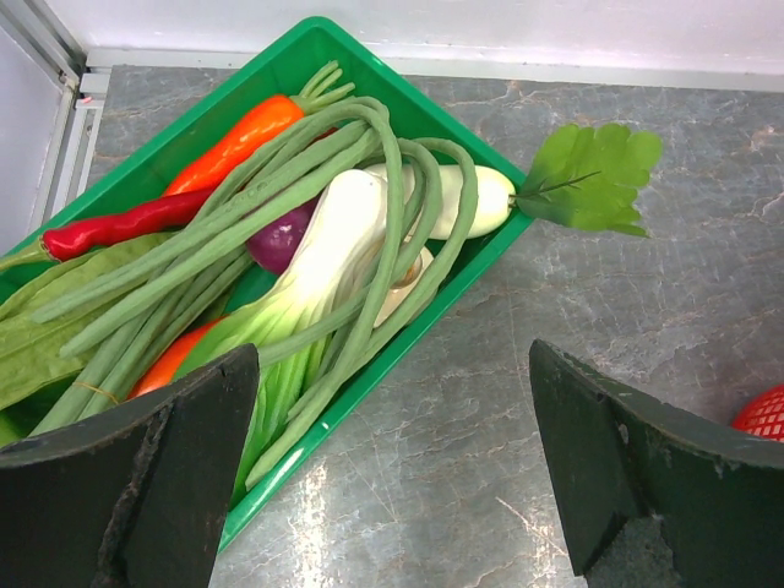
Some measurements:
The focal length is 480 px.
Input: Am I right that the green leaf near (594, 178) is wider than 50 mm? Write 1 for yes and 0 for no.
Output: 1
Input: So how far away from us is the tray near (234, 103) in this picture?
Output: 37.4 cm
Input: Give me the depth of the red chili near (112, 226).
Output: 33.1 cm
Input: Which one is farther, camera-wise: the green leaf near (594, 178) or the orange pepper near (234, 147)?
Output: the orange pepper
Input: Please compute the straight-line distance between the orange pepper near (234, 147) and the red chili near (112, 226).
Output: 10.8 cm
